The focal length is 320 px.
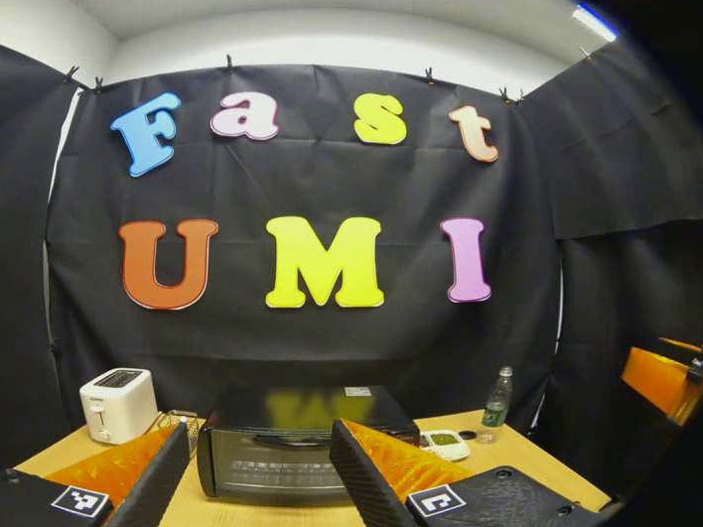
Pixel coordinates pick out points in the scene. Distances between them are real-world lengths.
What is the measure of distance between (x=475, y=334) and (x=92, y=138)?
1.46 metres

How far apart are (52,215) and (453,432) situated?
1303 mm

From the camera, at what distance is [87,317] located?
2.159ft

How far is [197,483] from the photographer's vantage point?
0.37 metres

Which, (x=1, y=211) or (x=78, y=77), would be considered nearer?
(x=1, y=211)

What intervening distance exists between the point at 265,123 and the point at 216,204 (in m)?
0.35

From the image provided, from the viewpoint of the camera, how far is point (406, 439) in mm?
363

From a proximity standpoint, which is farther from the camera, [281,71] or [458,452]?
[281,71]

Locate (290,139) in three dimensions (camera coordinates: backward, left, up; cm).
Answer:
(-91.0, 16.6, 44.1)

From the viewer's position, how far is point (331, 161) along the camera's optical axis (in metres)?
0.93

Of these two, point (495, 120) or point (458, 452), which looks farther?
point (495, 120)

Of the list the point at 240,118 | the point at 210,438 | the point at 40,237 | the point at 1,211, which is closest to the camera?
the point at 210,438

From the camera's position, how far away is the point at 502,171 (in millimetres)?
970

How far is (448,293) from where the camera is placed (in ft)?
2.95

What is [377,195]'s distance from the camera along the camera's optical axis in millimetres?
943

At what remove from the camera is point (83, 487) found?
0.05m

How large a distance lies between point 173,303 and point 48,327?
0.45 meters

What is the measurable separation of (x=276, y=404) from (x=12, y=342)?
0.79 meters

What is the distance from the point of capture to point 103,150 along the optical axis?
0.76 metres

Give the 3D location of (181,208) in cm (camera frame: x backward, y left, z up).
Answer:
(-80.5, 47.7, 19.0)

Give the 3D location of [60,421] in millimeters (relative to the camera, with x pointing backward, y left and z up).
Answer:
(-559, 885, -574)

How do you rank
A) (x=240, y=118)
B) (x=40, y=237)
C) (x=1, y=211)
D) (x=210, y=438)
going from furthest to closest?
(x=240, y=118)
(x=40, y=237)
(x=1, y=211)
(x=210, y=438)

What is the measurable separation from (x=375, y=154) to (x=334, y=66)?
18.77 inches
